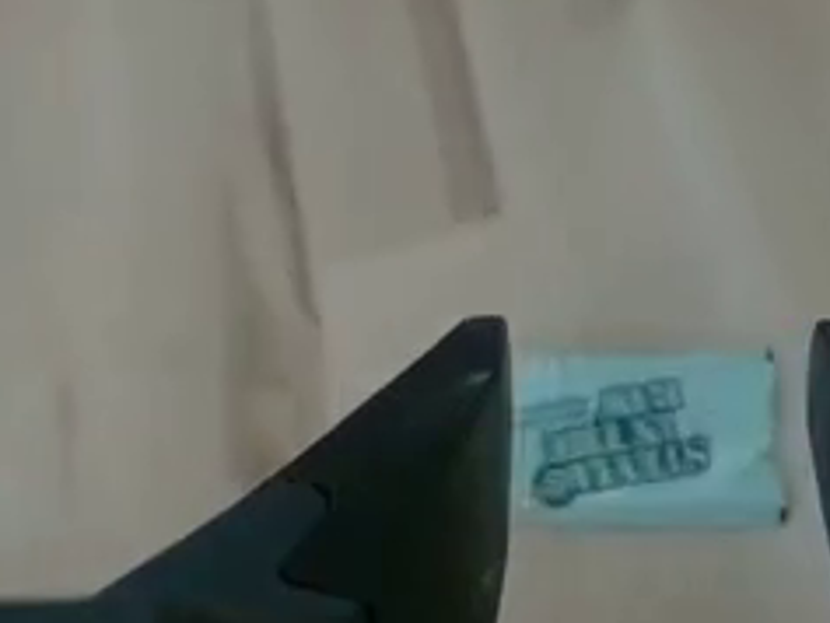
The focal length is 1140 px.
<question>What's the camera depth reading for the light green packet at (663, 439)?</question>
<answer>8.3 in</answer>
